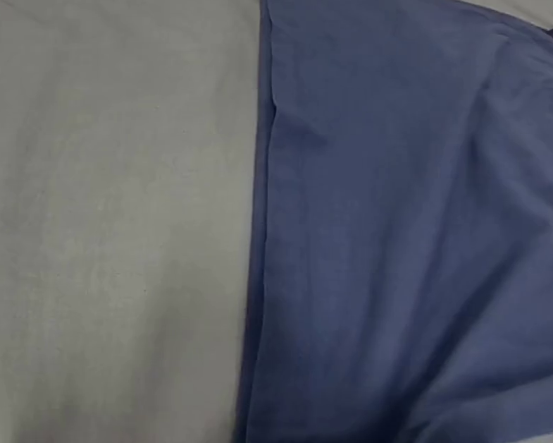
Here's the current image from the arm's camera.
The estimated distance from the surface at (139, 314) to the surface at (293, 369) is 2.4 inches.
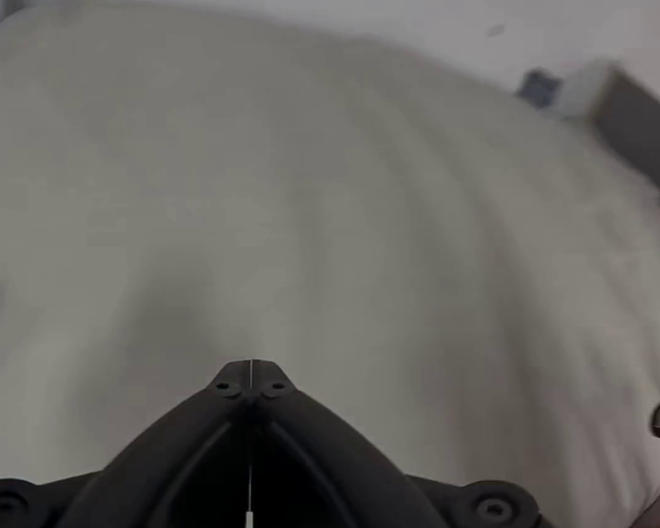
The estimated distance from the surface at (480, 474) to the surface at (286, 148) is 15.0 inches.
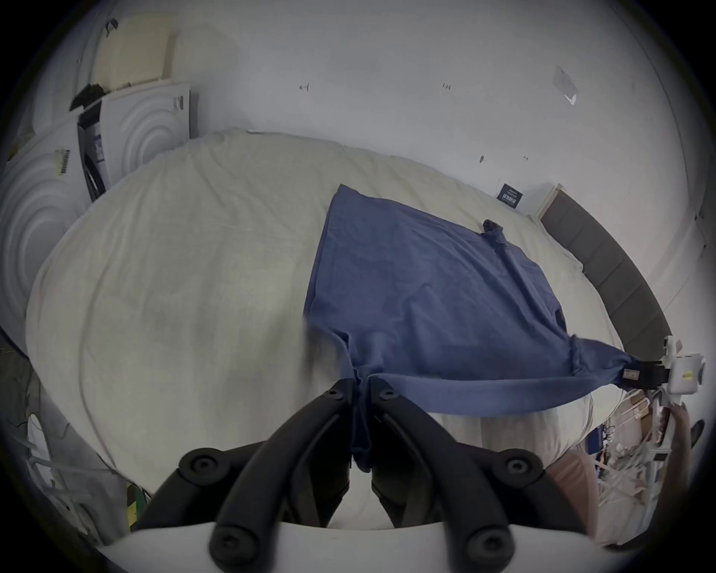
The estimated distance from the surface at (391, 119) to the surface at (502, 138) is 24.4 inches.
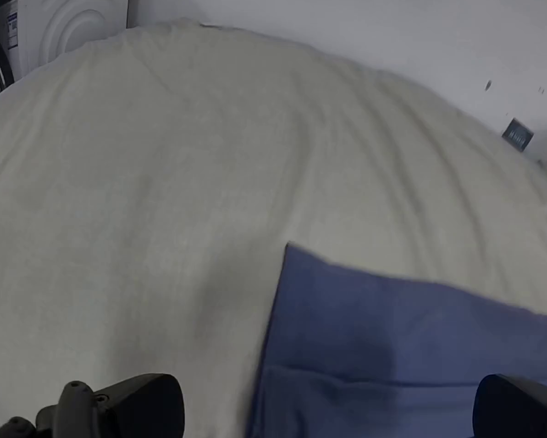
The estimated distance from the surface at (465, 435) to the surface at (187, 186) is 12.3 inches.
